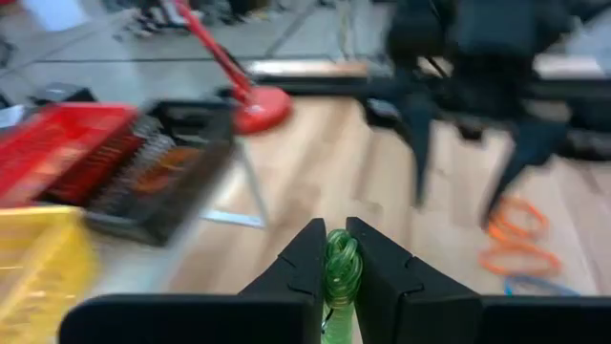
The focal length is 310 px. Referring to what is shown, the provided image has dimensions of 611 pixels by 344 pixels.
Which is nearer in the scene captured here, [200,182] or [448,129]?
[200,182]

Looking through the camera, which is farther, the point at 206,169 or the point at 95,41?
the point at 95,41

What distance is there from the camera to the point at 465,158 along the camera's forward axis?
1.521 feet

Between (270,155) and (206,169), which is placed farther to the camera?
(270,155)

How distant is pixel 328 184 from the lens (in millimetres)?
468

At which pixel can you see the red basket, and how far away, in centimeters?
(56, 143), 34.1 centimeters

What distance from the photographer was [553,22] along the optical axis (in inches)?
6.52

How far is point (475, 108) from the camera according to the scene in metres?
0.225

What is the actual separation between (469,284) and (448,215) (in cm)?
9.4

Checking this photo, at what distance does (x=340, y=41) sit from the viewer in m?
3.241

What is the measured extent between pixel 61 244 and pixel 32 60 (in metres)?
5.682

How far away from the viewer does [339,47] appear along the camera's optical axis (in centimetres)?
314.0

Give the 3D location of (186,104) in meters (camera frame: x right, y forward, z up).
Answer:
(-0.125, 0.316, 0.072)

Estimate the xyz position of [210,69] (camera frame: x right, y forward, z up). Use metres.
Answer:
(-1.017, 3.209, 1.101)

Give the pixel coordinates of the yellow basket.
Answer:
[38,263]

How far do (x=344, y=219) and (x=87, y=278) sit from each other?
0.284m

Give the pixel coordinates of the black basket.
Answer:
[162,182]

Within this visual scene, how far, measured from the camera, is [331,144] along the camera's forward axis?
0.541 m

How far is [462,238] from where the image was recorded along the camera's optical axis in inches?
14.35

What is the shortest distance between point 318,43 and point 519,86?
3.336 metres
